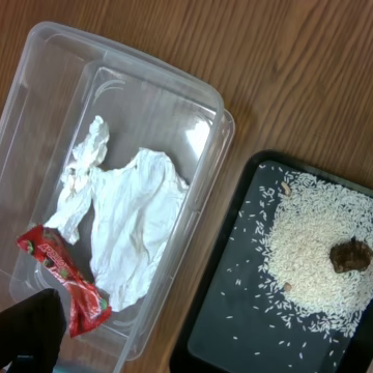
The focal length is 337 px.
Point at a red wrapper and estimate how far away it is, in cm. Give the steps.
Location: (60, 275)
Opposite edges: (35, 226), (94, 328)
Size in the image = sqrt((94 - 35)^2 + (328 - 226)^2) = 118 px
True size ≈ 13.6 cm
Depth = focal length * true size / size in the image = 337 * 13.6 / 118 = 38.8 cm
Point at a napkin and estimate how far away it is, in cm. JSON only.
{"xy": [127, 224], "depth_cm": 38.5}
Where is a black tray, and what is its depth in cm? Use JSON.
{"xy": [236, 321], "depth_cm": 39.3}
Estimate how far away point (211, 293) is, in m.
0.395
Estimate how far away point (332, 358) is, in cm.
38.0
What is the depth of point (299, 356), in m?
0.385
